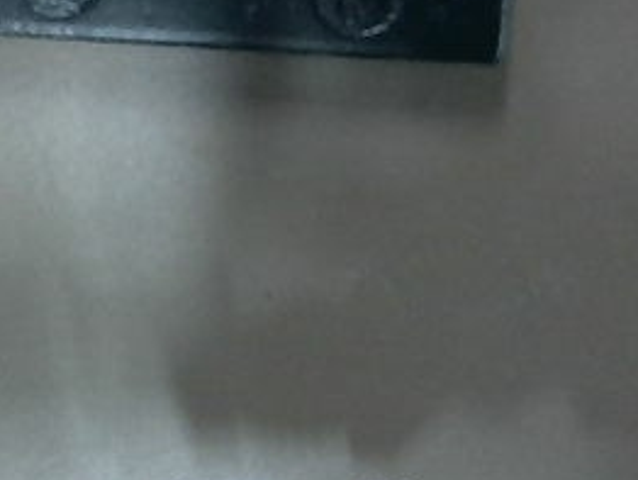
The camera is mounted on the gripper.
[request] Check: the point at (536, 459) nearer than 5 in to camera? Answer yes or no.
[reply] No
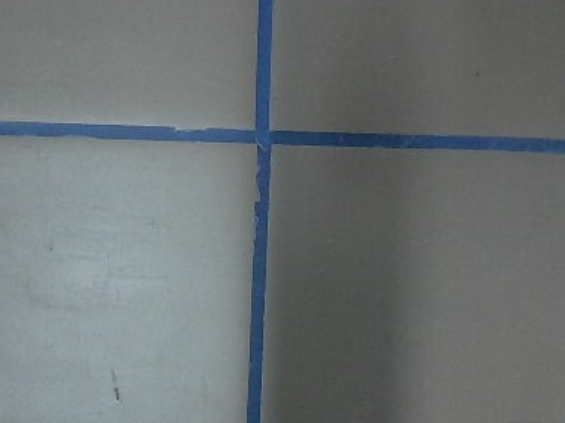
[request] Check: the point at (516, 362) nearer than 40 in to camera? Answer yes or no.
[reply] Yes
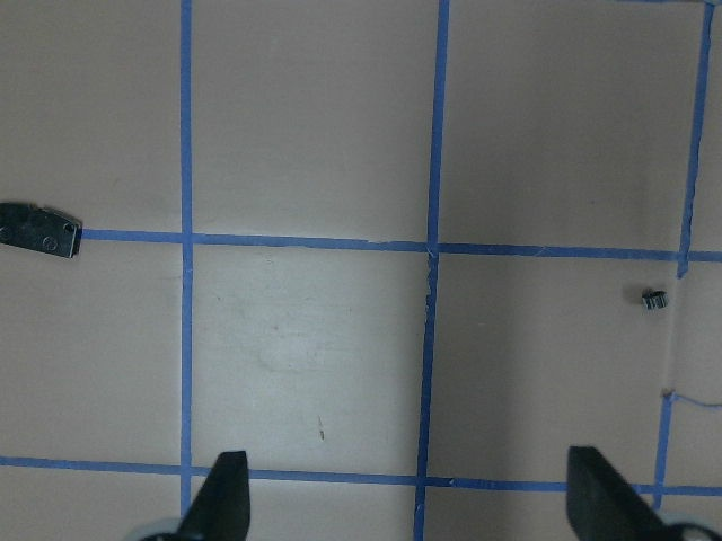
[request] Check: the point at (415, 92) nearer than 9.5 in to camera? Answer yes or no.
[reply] No
